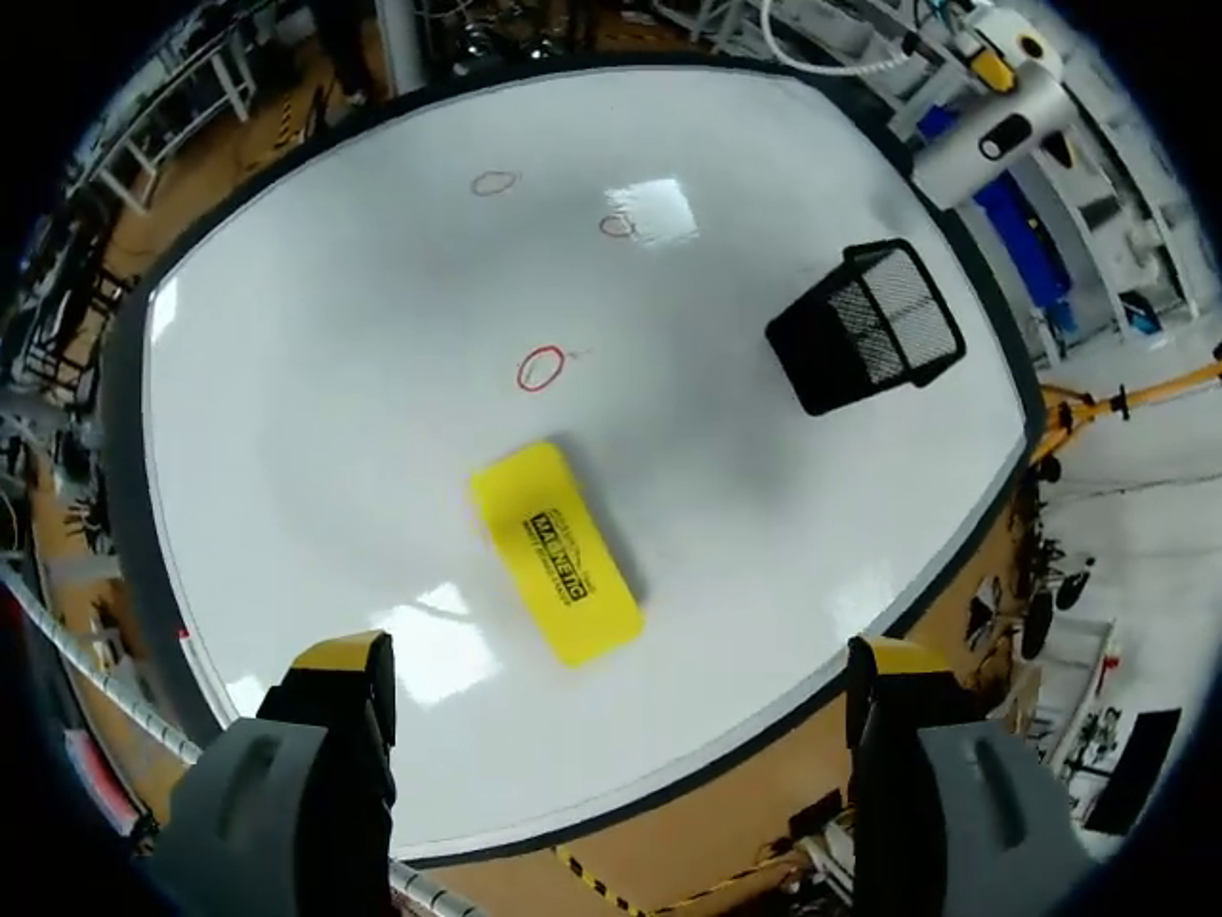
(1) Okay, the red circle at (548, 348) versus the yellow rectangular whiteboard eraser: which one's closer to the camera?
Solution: yellow rectangular whiteboard eraser
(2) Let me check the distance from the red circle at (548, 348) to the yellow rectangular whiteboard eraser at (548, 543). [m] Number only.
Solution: 0.112
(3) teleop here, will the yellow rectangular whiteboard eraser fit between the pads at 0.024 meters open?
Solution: No.
